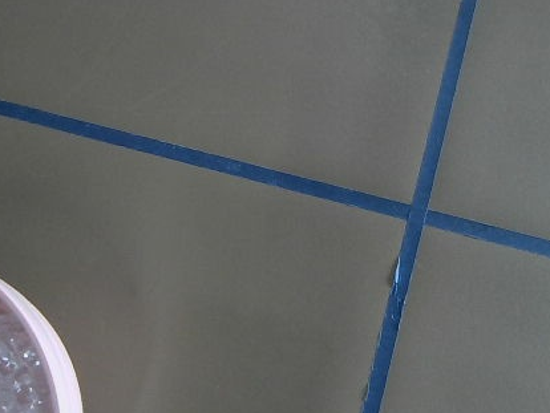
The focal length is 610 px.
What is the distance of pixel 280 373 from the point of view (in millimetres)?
374

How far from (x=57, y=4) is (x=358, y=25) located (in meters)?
0.208

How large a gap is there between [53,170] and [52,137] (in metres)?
0.023

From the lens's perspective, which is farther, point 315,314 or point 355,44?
point 355,44

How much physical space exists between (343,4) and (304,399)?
255mm

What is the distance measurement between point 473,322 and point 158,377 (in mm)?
191

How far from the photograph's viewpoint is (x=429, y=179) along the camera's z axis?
1.257 ft

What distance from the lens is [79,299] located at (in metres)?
0.394

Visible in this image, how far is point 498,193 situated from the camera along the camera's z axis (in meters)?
0.377

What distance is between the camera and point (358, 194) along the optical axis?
0.387 m

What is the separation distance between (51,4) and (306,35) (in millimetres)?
178

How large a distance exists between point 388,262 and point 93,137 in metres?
0.207

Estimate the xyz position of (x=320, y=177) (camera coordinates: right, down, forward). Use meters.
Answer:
(0.029, -0.019, 0.391)

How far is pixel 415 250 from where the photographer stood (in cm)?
37.7

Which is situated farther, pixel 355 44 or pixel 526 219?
pixel 355 44

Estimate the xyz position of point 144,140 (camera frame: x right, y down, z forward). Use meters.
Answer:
(-0.085, -0.044, 0.406)

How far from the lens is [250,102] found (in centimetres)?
40.4

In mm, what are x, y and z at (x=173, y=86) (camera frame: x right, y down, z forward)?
(-67, -80, 411)

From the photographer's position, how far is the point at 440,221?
0.378m

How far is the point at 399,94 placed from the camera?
394 mm

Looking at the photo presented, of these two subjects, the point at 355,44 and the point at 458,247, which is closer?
the point at 458,247
